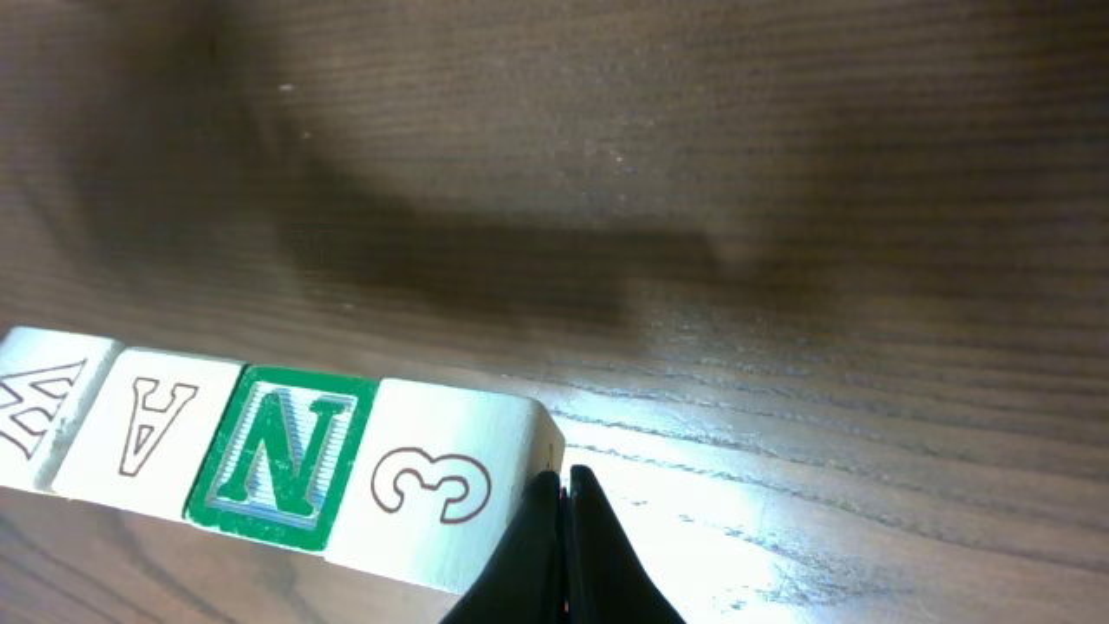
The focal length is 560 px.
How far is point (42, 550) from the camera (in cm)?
25.6
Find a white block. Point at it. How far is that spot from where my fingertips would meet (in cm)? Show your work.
Where the fingertips would meet: at (548, 516), depth ≈ 9.5 cm
White block: at (456, 449), depth ≈ 8.9 cm
Ahead = object depth - fingertip depth = 8.9 - 9.5 = -0.6 cm
Right of the fingertips ≈ -1.5 cm
Down from the fingertips ≈ -1.3 cm
Total distance = √(ahead² + right² + down²) = √((-0.6)² + (-1.5)² + (-1.3)²) = 2.1 cm
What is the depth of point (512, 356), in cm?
16.4
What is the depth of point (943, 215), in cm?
12.5
